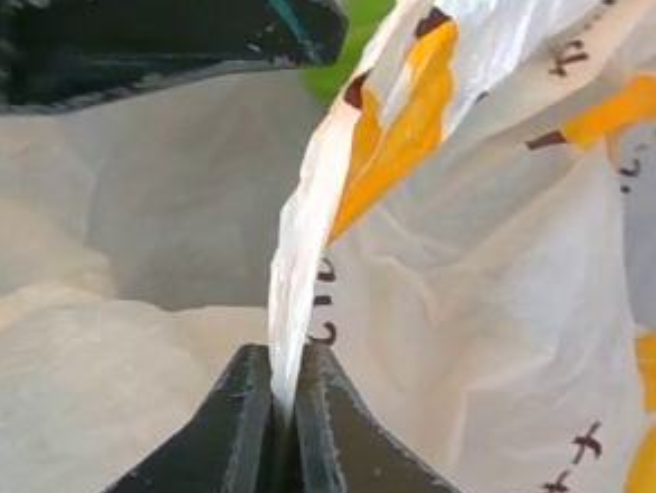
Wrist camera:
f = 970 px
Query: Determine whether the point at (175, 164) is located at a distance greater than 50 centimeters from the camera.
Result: no
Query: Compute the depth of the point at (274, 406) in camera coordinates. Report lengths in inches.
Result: 4.8 inches
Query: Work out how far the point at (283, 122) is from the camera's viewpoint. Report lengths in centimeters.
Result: 35.7 centimeters
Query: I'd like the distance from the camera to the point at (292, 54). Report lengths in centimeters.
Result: 20.6 centimeters
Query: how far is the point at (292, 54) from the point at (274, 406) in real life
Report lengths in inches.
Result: 4.1 inches
